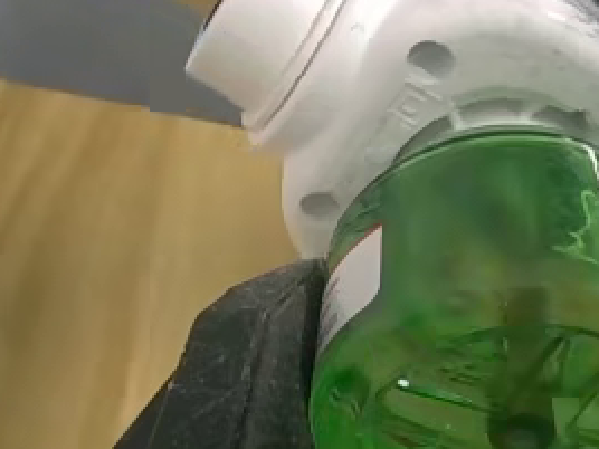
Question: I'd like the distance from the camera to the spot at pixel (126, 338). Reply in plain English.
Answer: The spot at pixel (126, 338) sits about 39.3 cm away.

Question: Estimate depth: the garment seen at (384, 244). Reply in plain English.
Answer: I'd need a view that shows the garment, and this one doesn't.

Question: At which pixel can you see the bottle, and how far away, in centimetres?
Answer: (506, 354), 8.2 cm

